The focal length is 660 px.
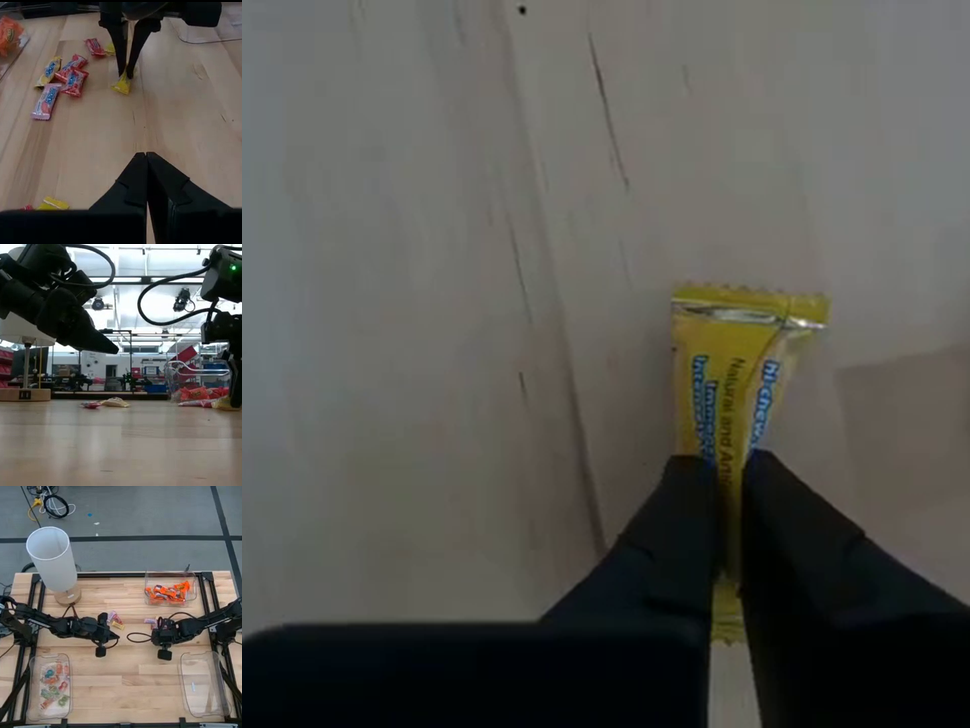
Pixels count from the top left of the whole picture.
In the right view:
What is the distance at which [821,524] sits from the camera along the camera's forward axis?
2.98 inches

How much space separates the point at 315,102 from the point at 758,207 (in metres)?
0.08

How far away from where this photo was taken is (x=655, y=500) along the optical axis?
85 mm

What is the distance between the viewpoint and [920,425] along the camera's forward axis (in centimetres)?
11.7

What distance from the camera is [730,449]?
0.10 meters

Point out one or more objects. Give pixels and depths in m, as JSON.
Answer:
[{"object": "yellow candy", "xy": [734, 385], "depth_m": 0.100}]

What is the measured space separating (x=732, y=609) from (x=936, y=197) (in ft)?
0.27

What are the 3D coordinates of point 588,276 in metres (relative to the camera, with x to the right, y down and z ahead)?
(-0.003, -0.015, 0.115)

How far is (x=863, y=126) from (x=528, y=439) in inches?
3.22

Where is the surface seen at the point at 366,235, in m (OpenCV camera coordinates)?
(-0.041, -0.022, 0.114)

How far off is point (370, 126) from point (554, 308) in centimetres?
4.4

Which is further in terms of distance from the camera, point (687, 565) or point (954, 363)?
point (954, 363)

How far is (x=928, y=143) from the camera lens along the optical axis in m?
0.12

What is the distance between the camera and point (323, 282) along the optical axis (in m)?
0.11

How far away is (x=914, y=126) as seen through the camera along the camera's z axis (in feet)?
0.38

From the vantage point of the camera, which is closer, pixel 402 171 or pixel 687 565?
pixel 687 565

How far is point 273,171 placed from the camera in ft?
0.37
